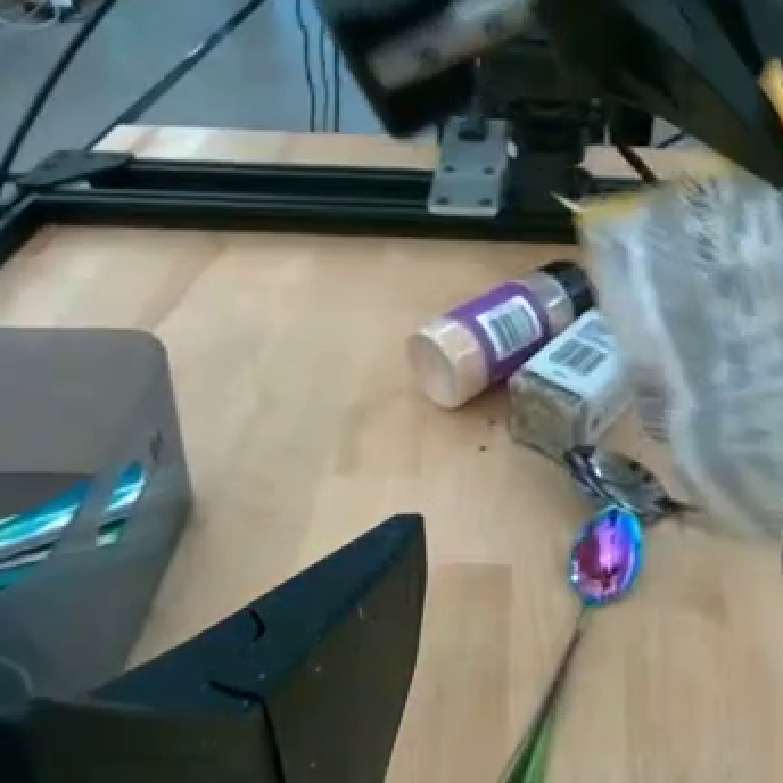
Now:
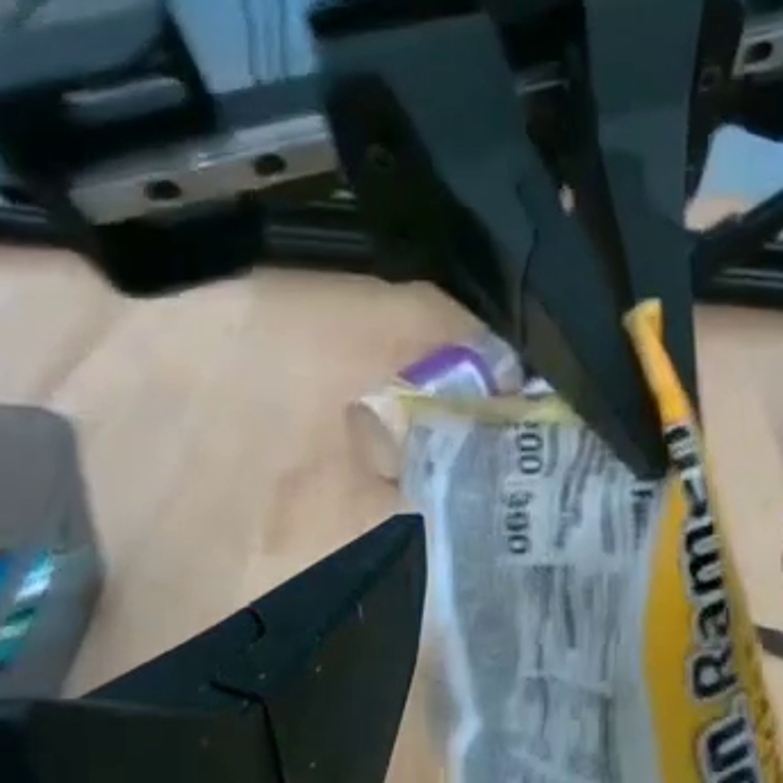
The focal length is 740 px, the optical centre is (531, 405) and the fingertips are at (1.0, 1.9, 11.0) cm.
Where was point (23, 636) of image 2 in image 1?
[115, 543]
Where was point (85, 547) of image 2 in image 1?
[175, 464]
